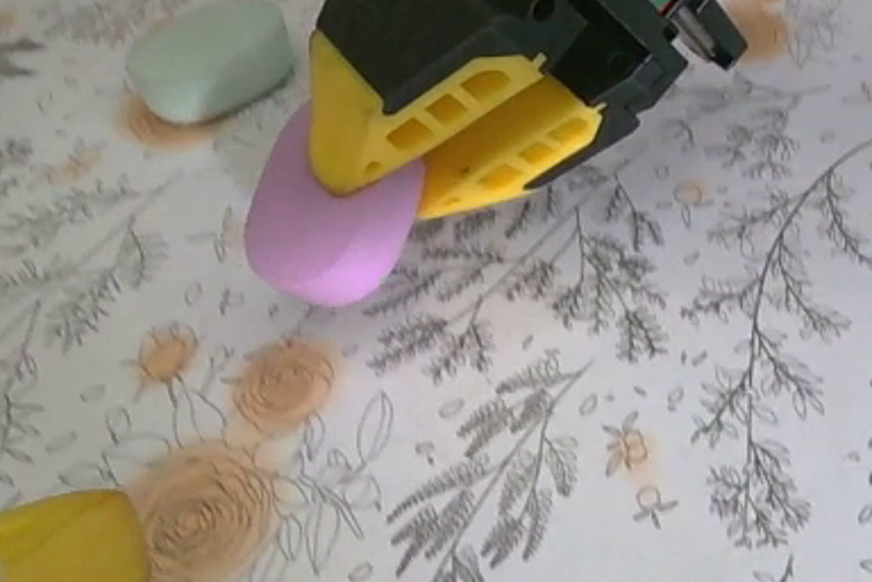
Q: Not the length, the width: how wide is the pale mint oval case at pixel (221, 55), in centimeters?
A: 5.8 cm
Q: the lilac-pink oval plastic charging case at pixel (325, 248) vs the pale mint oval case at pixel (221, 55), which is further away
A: The pale mint oval case
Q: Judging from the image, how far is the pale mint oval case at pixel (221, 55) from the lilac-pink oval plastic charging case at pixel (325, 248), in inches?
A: 5.2 in
